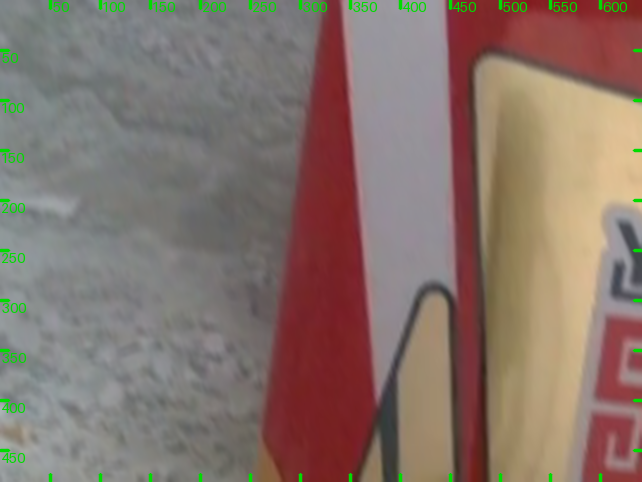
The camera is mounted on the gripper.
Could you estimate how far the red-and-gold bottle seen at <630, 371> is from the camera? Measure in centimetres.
6.9 cm
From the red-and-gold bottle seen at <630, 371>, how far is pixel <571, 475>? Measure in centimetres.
0.9 cm
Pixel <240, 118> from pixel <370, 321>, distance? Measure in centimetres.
6.7 cm
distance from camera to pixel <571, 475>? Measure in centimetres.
6.9 cm
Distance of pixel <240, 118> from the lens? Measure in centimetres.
13.3 cm
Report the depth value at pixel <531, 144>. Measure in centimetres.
6.8 cm
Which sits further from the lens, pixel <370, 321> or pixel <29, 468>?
pixel <29, 468>
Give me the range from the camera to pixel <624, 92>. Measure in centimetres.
6.8 cm
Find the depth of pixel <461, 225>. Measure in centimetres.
6.9 cm
